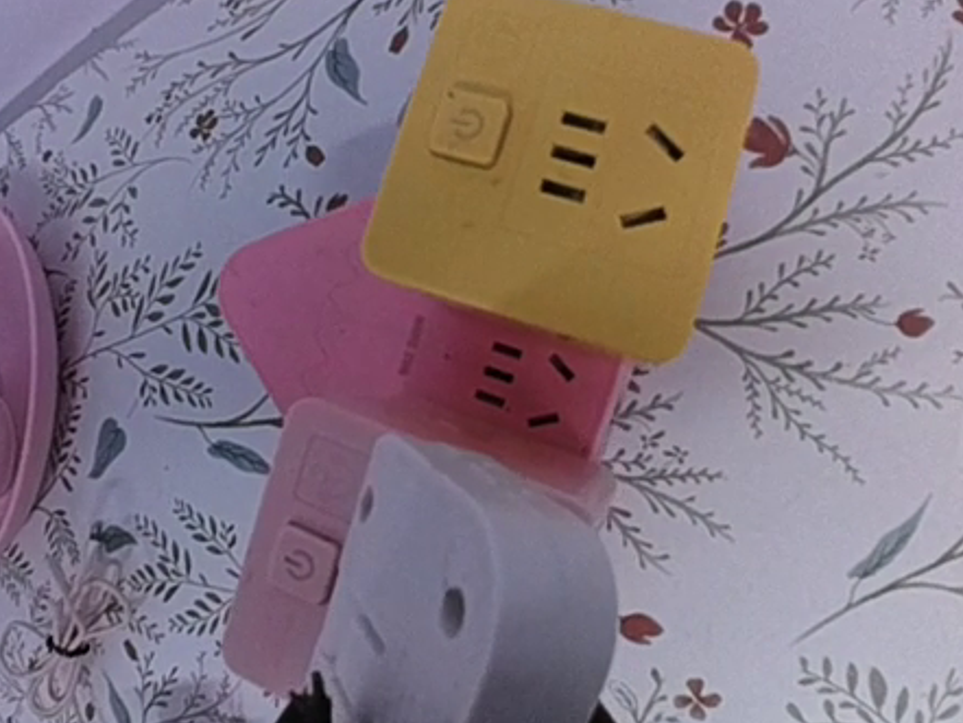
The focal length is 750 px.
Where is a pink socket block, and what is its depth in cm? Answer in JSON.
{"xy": [328, 330], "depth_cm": 16.1}
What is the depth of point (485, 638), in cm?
6.9
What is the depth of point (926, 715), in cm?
15.1
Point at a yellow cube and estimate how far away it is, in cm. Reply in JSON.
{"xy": [557, 188], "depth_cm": 12.2}
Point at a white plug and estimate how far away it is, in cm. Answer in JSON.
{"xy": [464, 652], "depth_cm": 7.1}
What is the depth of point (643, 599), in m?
0.192
